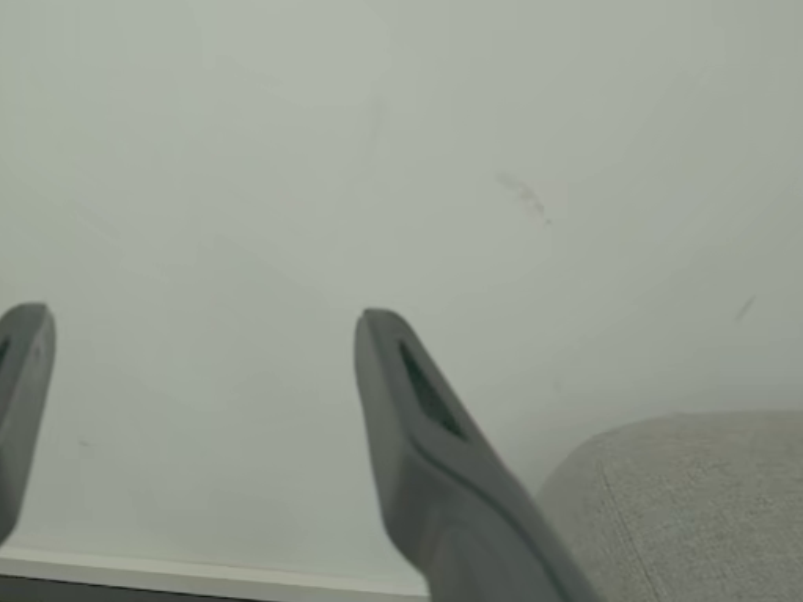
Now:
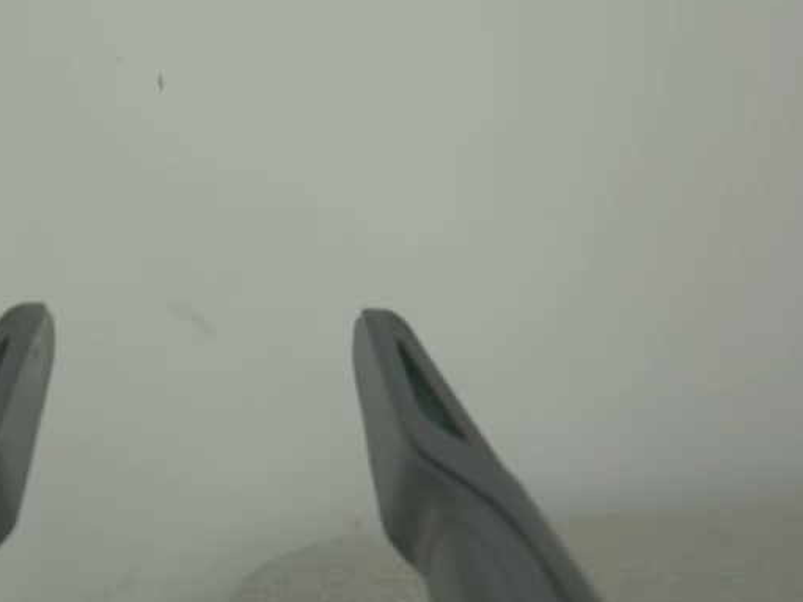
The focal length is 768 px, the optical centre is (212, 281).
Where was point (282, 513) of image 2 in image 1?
[602, 396]
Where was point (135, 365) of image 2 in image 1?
[465, 241]
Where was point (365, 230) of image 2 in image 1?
[726, 102]
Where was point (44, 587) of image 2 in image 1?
[361, 447]
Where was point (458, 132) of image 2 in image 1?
out of view
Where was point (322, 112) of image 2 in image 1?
out of view
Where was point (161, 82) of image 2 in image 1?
out of view
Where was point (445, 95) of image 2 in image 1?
out of view
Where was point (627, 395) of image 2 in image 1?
out of view
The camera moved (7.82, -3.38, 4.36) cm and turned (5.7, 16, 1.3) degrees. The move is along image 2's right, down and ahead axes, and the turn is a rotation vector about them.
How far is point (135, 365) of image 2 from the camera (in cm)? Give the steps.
Same point in image 1: (465, 241)
Lens distortion: small
With the camera's turn undone = (465, 241) rotated by (-5.7, -16, -1.3) degrees = (242, 315)
Parallax in x = 242 - 135 = 107 px
Pixels from centre = 242 - 212 = 30 px
Depth = (focal length * move right - pixels from centre * move ahead) / parallax = (768 * 7.82 - 30 * 4.36) / 107 = (6005.76 - 130.8) / 107 = 5874.96 / 107 = 54.9 cm
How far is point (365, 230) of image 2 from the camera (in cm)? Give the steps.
Same point in image 1: (726, 102)
Lens distortion: too large to triangulate
Depth: about 53.5 cm
